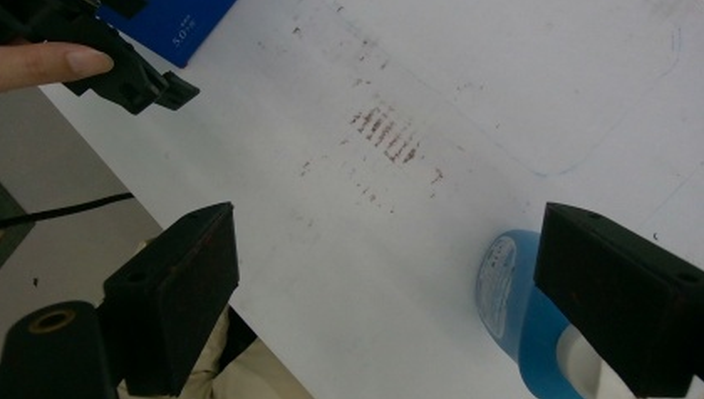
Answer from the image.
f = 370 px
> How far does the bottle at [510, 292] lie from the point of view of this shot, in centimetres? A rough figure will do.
22 centimetres
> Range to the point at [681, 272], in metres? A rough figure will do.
0.06 metres
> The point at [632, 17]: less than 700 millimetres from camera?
yes
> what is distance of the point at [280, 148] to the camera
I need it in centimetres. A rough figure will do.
38 centimetres
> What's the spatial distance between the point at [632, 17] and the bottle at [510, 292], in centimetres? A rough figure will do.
29 centimetres
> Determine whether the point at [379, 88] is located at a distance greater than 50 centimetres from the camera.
no
